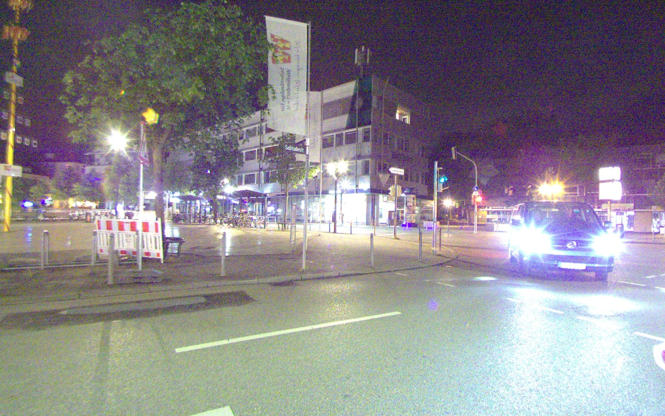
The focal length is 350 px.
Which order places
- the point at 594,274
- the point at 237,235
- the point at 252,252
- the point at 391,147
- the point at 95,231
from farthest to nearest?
1. the point at 391,147
2. the point at 237,235
3. the point at 252,252
4. the point at 95,231
5. the point at 594,274

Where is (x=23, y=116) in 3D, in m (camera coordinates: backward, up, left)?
(-19.39, 4.86, 17.18)

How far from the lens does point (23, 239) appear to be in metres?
13.4

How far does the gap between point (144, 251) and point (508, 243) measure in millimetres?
10912

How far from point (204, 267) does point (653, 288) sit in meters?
9.65

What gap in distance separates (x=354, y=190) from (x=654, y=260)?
2868cm

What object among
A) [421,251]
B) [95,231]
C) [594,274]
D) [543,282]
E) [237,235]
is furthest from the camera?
[237,235]

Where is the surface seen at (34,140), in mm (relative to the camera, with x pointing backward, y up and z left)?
(-20180, 3723, 17228)

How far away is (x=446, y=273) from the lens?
843cm

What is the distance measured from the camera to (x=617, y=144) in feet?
146

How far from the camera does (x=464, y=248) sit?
48.3 feet

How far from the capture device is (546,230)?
8398mm

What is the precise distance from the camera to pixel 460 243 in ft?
57.4

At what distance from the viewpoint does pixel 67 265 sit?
777cm

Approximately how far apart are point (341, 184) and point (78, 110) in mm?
33267

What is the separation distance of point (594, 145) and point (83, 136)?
49.4 metres

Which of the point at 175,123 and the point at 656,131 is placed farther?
the point at 656,131

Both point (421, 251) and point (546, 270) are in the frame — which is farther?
point (421, 251)

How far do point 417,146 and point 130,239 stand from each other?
42.3 meters

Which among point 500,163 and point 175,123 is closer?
point 175,123

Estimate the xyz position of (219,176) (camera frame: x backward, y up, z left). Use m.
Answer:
(-29.96, 2.62, 9.77)

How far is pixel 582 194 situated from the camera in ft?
133

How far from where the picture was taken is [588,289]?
6.82 metres
